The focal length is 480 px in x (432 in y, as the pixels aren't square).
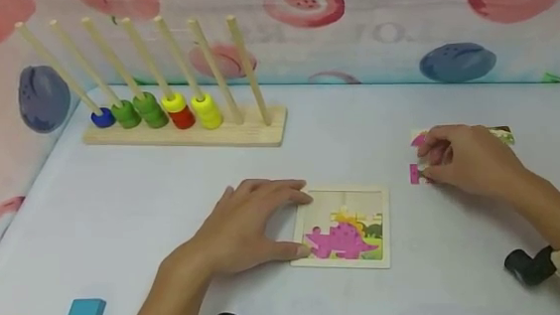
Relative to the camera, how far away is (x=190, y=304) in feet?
1.531

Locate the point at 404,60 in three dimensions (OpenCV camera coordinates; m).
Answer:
(0.169, -0.145, 0.623)

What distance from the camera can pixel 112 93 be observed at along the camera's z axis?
0.659 metres

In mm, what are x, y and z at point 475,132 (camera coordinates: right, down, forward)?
(217, -30, 511)

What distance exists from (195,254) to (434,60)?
39.5 centimetres

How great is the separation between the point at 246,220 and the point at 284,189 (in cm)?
7.1

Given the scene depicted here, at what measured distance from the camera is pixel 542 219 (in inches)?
17.46

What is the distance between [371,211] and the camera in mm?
575

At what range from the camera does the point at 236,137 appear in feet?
2.176

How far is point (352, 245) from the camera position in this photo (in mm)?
554

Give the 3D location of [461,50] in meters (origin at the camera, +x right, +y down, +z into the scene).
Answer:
(0.236, -0.153, 0.582)

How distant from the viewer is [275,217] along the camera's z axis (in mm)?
593

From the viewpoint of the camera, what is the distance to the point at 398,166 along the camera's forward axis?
0.600 meters

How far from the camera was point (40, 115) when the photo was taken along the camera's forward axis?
0.681 meters

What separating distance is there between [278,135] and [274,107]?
0.166 ft

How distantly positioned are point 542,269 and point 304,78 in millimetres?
406

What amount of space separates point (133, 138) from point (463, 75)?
0.471 m
